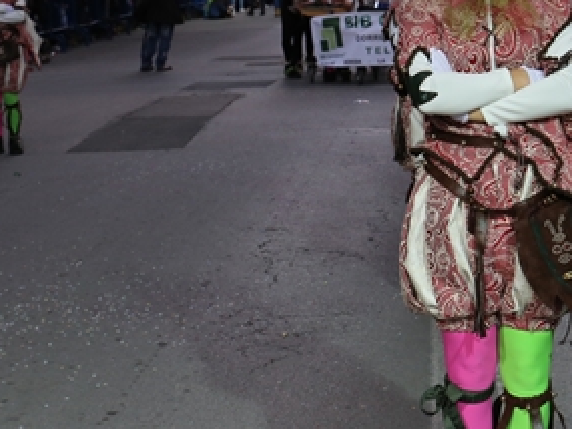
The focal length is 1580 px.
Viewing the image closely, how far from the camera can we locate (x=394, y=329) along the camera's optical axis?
23.1ft

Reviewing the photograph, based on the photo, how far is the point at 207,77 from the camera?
21.9m

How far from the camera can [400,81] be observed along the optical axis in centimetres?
414

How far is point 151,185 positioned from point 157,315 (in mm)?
4256

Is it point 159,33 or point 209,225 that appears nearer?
point 209,225

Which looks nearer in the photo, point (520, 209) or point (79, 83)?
point (520, 209)

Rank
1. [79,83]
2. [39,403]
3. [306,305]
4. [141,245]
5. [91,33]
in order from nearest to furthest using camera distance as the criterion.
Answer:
1. [39,403]
2. [306,305]
3. [141,245]
4. [79,83]
5. [91,33]

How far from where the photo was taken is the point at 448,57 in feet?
13.4

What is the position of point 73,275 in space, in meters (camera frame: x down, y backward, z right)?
(0.32, -8.48, -1.11)

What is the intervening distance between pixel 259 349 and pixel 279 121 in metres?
9.10

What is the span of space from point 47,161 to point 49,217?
2978 mm

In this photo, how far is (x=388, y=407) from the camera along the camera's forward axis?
587 centimetres

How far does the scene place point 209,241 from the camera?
9286 millimetres

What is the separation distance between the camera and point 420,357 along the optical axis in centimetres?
655

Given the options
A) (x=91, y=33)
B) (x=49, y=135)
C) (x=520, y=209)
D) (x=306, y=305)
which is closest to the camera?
(x=520, y=209)

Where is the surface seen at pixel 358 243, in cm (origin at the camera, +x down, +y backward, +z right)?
(17, -912, 42)

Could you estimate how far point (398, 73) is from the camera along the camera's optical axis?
13.6ft

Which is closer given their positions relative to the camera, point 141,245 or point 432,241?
point 432,241

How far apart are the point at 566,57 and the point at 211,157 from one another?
30.0ft

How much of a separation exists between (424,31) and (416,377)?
7.97 feet

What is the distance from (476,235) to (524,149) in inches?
10.2

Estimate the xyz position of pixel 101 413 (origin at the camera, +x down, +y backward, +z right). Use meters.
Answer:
(0.73, -5.93, -0.67)

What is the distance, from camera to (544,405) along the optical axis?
166 inches
